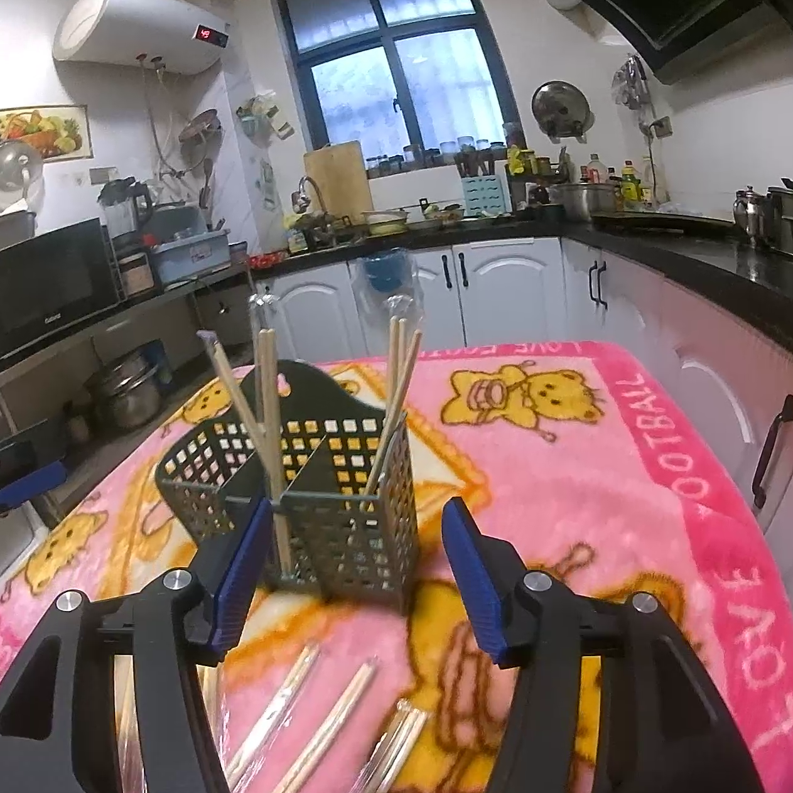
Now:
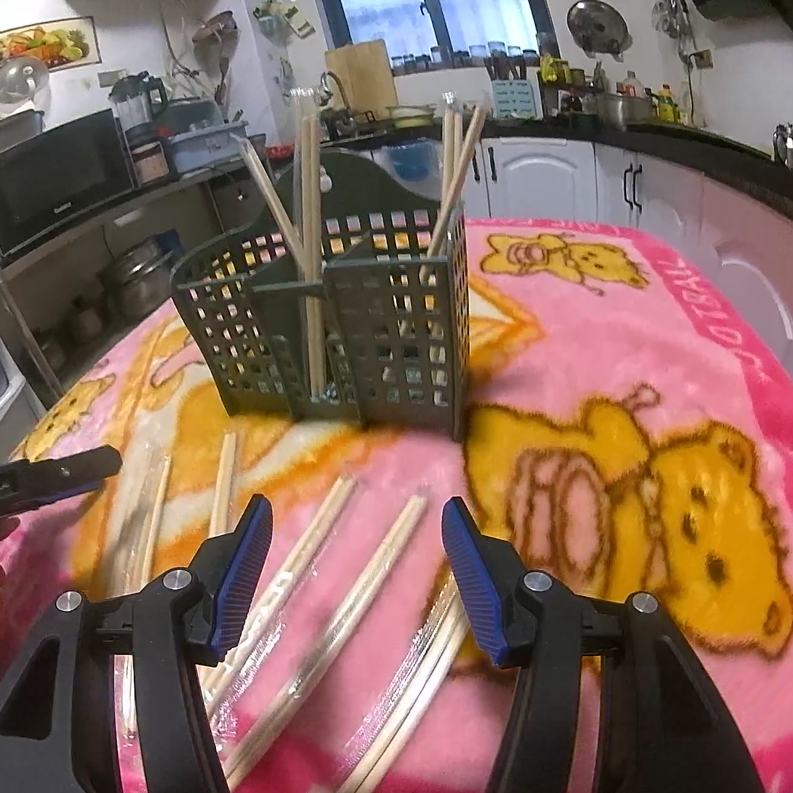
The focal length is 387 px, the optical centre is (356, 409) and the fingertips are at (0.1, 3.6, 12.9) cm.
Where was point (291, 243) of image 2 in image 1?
[257, 443]
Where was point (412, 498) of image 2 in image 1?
[363, 666]
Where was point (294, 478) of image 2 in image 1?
[270, 644]
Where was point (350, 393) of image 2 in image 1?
[312, 576]
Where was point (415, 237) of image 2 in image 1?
[365, 441]
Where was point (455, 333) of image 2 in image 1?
[394, 540]
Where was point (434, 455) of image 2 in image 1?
[383, 628]
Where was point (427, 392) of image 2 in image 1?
[376, 581]
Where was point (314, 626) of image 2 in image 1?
[287, 760]
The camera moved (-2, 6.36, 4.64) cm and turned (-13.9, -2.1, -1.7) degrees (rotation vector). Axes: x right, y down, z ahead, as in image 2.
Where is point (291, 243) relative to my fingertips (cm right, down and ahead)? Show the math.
Match in image 1: (257, 443)
Lens distortion: too large to triangulate
Depth by eye ≈ 22.8 cm
Right of the camera ≈ -4.2 cm
Down from the camera ≈ -10.6 cm
Offset = (right, down, depth) − fingertips = (-4.2, -10.6, 22.8) − (0.1, 3.6, 12.9) = (-4.3, -14.2, 9.9) cm
Is that point where the fingertips would close? no
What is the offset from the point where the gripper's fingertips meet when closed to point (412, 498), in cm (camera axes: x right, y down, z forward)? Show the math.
Match in image 1: (363, 666)
Lens distortion: too large to triangulate
Depth by eye ≈ 19.3 cm
Right of the camera = (x − centre x) × depth / focal length = (412 − 356) × 19.3 / 387 = 2.8 cm
Down from the camera = (y − centre y) × depth / focal length = (498 − 409) × 19.3 / 387 = 4.4 cm
Offset = (right, down, depth) − fingertips = (2.8, 4.4, 19.3) − (0.1, 3.6, 12.9) = (2.7, 0.8, 6.4) cm
Is that point where the fingertips would close? no
